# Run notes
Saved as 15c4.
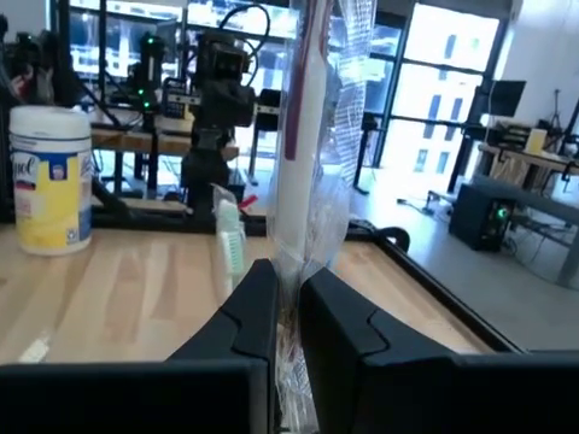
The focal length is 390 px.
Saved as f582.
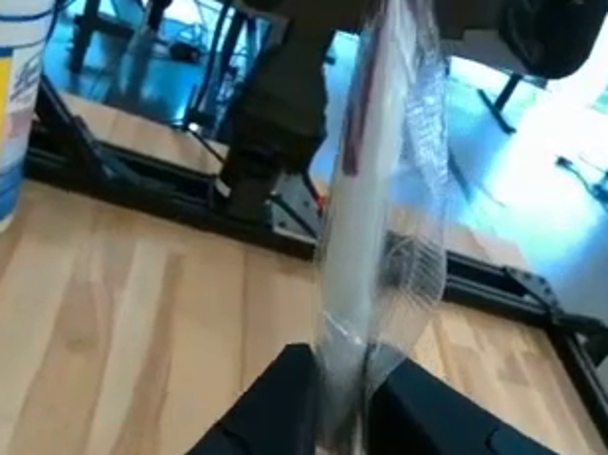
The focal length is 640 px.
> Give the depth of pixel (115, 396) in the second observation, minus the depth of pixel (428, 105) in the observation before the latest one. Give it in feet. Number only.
-15.3
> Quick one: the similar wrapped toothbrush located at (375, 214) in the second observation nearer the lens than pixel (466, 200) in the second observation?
yes
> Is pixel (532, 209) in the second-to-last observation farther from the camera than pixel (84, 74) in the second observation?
yes
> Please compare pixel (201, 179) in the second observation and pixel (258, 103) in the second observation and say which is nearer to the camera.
pixel (258, 103) in the second observation
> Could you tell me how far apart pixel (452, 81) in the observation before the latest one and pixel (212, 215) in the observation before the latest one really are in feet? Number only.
16.6
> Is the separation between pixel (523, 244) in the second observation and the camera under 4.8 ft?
no
